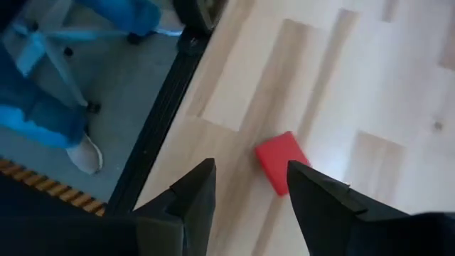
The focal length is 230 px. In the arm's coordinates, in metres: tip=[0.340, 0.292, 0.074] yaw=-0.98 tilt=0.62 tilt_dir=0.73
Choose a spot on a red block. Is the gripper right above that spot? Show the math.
Red block: at (279, 150)
Going straight down, the gripper lands at: (253, 176)
Offset right in the image ~ 0.019 m
Offset up in the image ~ 0.017 m
Image right, in the arm's axes = (cos(yaw), sin(yaw)) = (cos(-0.98), sin(-0.98)) = (0.557, -0.830)
Image up, in the arm's axes = (-sin(yaw), cos(yaw)) = (0.830, 0.557)
Move = offset right * image right + offset up * image up = 0.019 * (0.557, -0.830) + 0.017 * (0.830, 0.557) = (0.025, -0.006) m
Target = tip + move = (0.340, 0.292) + (0.025, -0.006) = (0.365, 0.286) m
Length of the move = sqrt(0.025**2 + (-0.006)**2) = 0.026 m
Lined up (within 0.02 m)? 0.026 >= 0.02, so no
